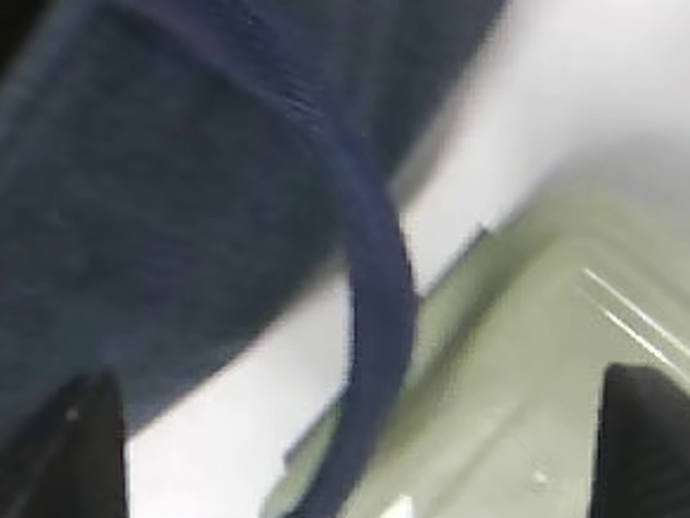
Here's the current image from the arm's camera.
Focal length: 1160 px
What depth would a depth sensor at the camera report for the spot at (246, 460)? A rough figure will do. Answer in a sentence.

The spot at (246, 460) lies at roughly 37 cm from the camera.

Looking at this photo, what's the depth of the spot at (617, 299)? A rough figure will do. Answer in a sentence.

The photo places the spot at (617, 299) at a depth of 28 cm.

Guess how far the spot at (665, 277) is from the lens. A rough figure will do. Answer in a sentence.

Measured from the camera, the spot at (665, 277) is 28 cm away.

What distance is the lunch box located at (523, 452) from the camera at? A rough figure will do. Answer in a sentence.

Looking through the camera, the lunch box located at (523, 452) is about 29 cm away.

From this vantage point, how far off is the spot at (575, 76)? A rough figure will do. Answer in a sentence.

Seen from the camera, the spot at (575, 76) lies at a depth of 35 cm.

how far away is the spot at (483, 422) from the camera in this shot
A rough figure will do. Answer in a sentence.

The depth at the spot at (483, 422) is 29 cm.

